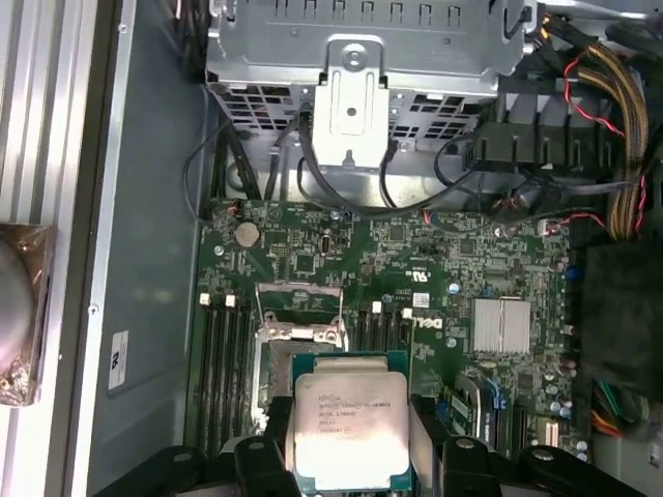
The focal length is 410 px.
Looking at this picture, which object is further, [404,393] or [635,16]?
[635,16]

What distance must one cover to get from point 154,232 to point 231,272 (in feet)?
0.296

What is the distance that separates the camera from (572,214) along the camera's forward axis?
33.7 cm

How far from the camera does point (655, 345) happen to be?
23.9 cm

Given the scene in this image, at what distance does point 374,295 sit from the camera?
1.103ft

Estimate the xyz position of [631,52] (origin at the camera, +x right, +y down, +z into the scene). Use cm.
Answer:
(18.1, -12.0, 24.3)

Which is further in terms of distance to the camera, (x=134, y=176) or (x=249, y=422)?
(x=249, y=422)

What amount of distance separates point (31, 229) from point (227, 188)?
0.175 m

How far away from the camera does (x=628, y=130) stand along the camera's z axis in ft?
0.825

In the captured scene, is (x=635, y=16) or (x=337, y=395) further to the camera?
(x=635, y=16)

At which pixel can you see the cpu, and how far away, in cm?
(351, 428), 15.1 cm

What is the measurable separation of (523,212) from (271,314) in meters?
0.222

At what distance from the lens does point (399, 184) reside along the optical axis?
1.167 ft

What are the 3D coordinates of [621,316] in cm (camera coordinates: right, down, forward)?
(19.1, 4.1, 26.6)

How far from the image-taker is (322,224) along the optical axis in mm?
342

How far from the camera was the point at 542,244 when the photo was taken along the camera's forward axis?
0.337 meters

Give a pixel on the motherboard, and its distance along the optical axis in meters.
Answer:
(466, 264), 0.337 meters

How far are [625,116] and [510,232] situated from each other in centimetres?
11.3

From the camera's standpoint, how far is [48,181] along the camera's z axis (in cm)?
37.1
